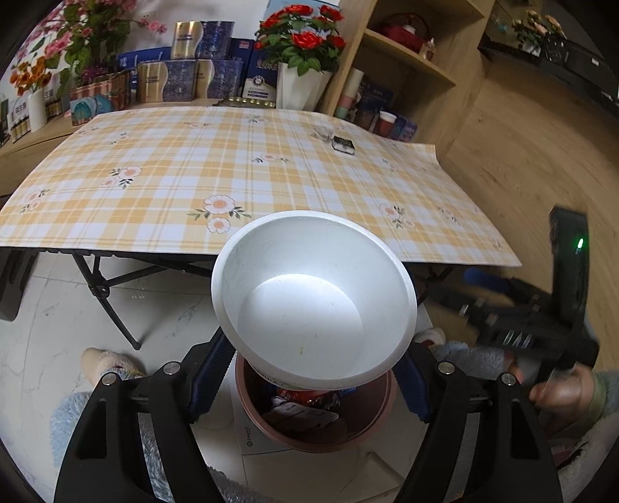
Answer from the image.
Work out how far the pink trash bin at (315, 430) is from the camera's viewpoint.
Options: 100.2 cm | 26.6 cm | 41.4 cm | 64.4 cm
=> 41.4 cm
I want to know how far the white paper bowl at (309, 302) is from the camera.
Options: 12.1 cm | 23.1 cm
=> 12.1 cm
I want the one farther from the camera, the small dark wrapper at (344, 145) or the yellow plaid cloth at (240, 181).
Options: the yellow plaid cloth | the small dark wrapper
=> the small dark wrapper
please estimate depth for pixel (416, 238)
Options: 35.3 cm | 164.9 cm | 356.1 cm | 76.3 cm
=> 35.3 cm
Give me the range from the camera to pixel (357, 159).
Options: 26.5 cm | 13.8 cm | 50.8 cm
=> 50.8 cm
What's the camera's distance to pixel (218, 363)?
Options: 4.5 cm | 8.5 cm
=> 8.5 cm
